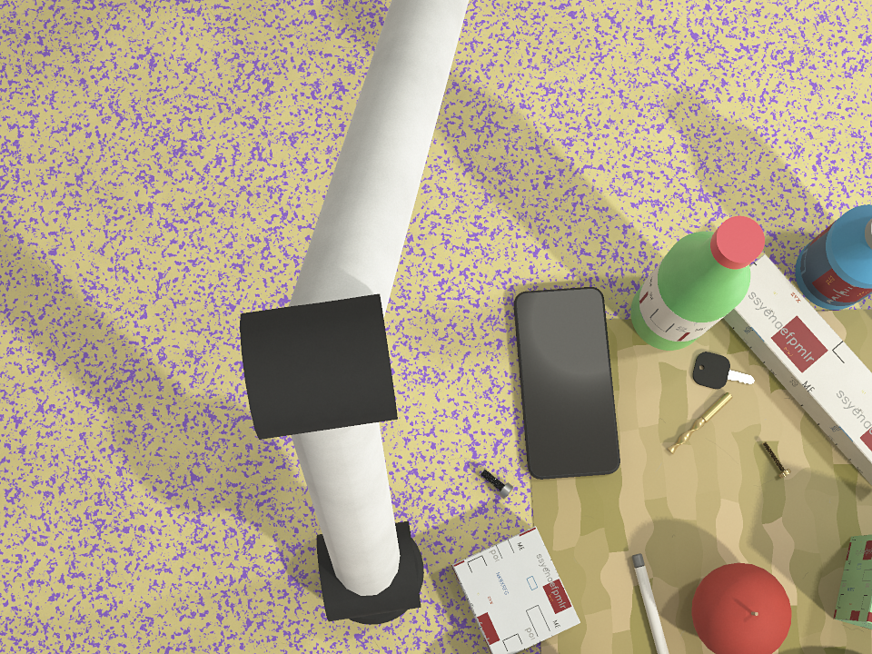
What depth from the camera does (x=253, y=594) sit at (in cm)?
99.6

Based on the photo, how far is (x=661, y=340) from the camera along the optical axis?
1.006 m

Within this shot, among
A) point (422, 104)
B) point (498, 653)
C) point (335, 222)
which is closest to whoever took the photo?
point (335, 222)

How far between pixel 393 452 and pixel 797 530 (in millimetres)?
315

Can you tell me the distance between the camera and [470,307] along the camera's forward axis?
1041 mm

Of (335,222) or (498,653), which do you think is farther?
(498,653)

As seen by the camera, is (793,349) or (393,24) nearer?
(393,24)

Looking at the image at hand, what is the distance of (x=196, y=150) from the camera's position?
1060mm

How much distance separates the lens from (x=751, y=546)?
1.009 metres

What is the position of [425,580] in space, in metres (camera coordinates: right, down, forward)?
(-0.008, 0.192, 1.000)

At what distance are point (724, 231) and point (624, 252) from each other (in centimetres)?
23.8

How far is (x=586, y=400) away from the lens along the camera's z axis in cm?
101.9

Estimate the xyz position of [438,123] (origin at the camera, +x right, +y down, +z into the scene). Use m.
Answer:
(0.002, -0.165, 1.069)

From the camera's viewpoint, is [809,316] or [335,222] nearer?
[335,222]

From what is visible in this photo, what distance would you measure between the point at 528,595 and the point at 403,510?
0.116 m

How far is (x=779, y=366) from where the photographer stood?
1009 millimetres

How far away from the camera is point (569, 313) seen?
103.2 centimetres

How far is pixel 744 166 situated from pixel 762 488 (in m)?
0.259

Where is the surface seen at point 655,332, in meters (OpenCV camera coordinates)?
(0.166, 0.004, 0.997)

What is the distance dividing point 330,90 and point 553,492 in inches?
14.55

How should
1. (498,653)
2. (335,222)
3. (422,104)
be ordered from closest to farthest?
(335,222)
(422,104)
(498,653)

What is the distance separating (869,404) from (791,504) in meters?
0.097

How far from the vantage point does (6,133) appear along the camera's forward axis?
1060 millimetres
